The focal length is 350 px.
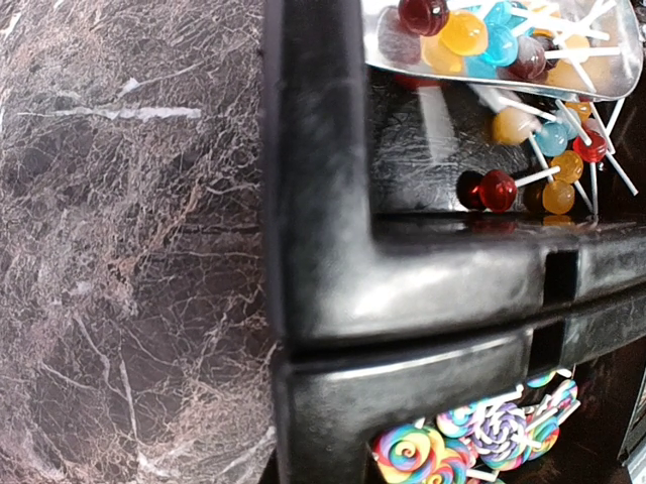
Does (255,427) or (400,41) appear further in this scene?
(255,427)

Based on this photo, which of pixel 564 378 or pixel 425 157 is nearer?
pixel 425 157

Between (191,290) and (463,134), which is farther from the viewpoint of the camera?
(191,290)

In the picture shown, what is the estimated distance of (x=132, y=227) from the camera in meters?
0.14

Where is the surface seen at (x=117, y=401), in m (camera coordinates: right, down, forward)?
(-0.100, 0.081, 0.144)

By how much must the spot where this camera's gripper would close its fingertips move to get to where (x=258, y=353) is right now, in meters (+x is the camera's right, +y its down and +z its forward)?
(-0.027, -0.006, 0.052)

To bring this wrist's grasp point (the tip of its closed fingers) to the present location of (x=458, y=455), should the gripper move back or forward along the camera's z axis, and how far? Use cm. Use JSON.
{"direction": "forward", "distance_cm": 1.9}

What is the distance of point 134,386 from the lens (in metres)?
0.14

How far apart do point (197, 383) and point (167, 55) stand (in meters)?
0.15

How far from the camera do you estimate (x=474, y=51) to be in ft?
0.27

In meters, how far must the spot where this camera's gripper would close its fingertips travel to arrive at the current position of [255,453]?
0.08

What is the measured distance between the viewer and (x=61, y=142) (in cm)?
13.6

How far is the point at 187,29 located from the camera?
5.34 inches

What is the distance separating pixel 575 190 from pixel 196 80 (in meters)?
0.18

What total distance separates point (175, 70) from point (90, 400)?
172mm

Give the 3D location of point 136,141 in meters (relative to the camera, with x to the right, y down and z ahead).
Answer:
(-0.080, -0.046, 0.138)

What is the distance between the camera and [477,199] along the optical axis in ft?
0.37

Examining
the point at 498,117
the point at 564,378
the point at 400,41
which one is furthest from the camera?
the point at 564,378

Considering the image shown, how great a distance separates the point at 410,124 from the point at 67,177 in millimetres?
156

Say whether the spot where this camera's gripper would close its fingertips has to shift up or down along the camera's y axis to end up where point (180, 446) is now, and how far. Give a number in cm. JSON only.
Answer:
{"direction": "down", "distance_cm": 4.9}

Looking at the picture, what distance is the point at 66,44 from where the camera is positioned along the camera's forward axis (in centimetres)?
13.3

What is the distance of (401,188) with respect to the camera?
11.0cm

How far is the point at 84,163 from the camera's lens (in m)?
0.14

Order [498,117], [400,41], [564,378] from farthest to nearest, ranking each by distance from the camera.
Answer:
[564,378] > [498,117] > [400,41]

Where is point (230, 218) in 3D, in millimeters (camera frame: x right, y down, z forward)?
(-35, -11, 141)

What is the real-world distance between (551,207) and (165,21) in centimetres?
19.3

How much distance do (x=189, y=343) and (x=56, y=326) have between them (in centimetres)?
7.8
